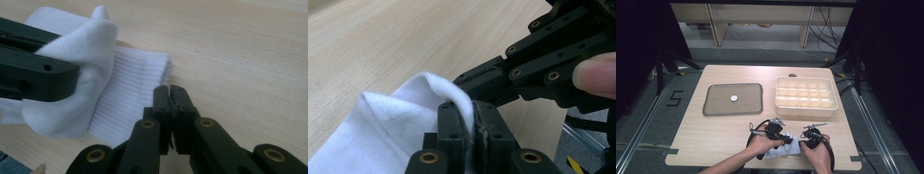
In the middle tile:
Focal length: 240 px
How far from the camera would you say the white knitted cotton sock at (x=379, y=152) is? Report lengths in centimetres. -> 11 cm
how far between the white knitted cotton sock at (x=379, y=152) and the point at (x=365, y=76)
Report lengths in centimetres. -> 7 cm
hey which is further back, the point at (x=392, y=129) or the point at (x=365, y=76) -> The point at (x=365, y=76)
What distance separates the point at (x=390, y=65) from the camera? Report lengths in centimetres. -> 17 cm
